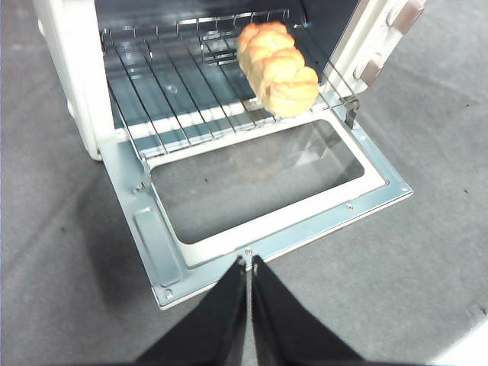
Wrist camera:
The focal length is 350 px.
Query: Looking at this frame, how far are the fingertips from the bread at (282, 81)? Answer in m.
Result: 0.240m
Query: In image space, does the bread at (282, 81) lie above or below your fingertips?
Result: above
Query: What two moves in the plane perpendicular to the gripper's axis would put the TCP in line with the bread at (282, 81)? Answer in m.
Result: right 0.032m, up 0.046m
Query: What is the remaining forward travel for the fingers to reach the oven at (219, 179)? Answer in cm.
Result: 24.7cm
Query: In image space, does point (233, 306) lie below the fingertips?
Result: yes
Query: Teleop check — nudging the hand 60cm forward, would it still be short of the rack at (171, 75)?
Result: no
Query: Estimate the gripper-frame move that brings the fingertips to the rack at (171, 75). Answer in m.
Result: left 0.096m, up 0.046m, forward 0.332m
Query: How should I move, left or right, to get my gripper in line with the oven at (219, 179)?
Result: left
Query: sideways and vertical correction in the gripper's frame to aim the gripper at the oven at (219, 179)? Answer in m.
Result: left 0.034m, down 0.059m
